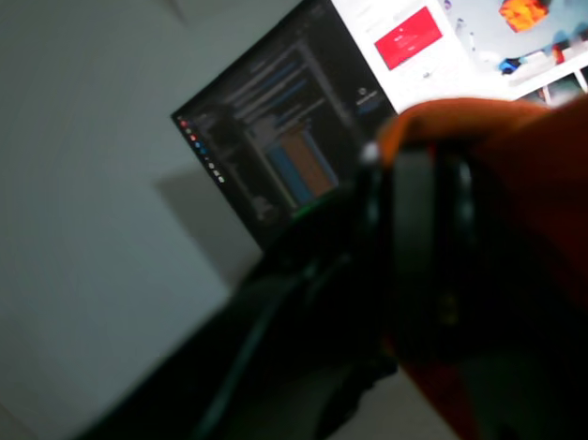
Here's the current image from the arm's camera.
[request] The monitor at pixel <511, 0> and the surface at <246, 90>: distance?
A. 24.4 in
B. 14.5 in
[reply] B
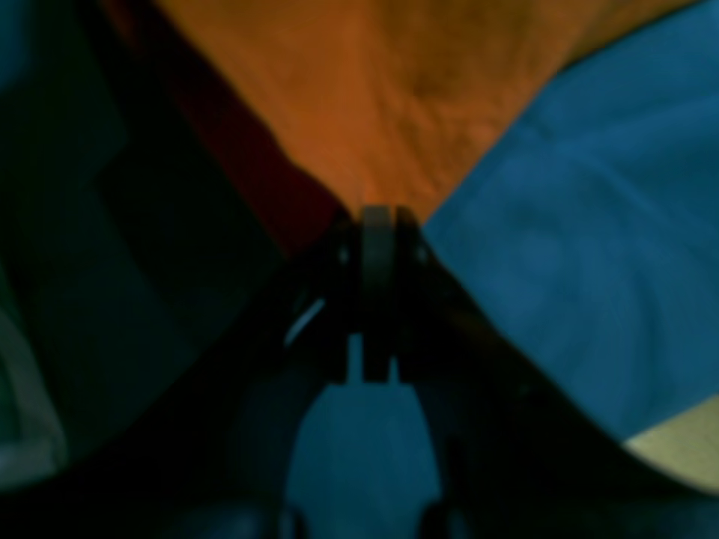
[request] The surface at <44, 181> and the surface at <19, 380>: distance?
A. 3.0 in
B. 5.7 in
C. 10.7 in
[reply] A
